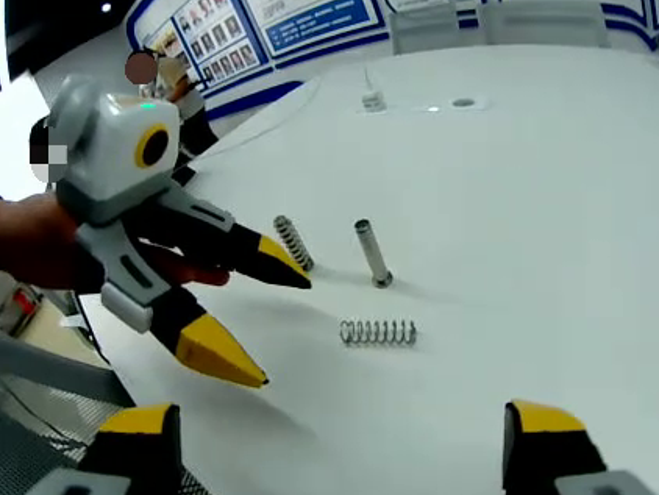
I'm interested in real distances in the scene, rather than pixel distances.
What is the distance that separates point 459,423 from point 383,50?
2499mm

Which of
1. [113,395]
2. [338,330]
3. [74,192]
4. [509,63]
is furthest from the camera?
[509,63]

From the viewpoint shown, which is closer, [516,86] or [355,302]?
[355,302]

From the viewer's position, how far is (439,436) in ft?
0.50

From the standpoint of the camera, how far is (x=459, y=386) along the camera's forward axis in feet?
0.55

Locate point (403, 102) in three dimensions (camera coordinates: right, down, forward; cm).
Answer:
(13.8, -27.7, 57.0)

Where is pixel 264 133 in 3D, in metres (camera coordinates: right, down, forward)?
(-0.154, -0.268, 0.732)

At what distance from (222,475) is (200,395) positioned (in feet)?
0.24

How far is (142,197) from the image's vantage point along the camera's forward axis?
7.13 inches

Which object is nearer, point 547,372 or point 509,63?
point 547,372

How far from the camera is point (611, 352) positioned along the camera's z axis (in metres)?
0.14

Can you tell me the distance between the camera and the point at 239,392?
0.729 feet

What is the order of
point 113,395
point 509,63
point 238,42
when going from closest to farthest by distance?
point 113,395
point 509,63
point 238,42

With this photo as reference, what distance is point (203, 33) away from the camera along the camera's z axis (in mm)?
2747

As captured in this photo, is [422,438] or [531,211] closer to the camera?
[422,438]

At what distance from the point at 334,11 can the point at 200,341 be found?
2606 millimetres

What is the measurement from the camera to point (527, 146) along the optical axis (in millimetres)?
324

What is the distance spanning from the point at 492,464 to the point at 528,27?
1117 mm

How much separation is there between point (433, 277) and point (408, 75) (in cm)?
67.7

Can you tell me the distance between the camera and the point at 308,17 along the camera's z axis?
215.5cm

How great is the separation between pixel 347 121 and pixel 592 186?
44.9 centimetres

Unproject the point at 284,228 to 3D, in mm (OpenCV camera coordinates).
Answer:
(-37, -16, 273)

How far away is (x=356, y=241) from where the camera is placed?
12.04 inches
